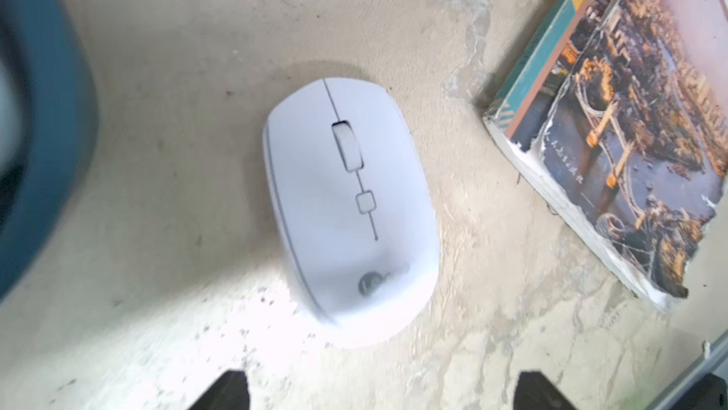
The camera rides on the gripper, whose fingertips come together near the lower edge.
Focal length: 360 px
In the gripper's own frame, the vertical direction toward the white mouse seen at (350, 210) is up.
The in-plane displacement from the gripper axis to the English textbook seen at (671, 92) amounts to 0.168 m right and 0.036 m up.
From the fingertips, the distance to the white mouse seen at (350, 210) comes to 0.052 m.
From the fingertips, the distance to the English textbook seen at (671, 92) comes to 0.228 m.
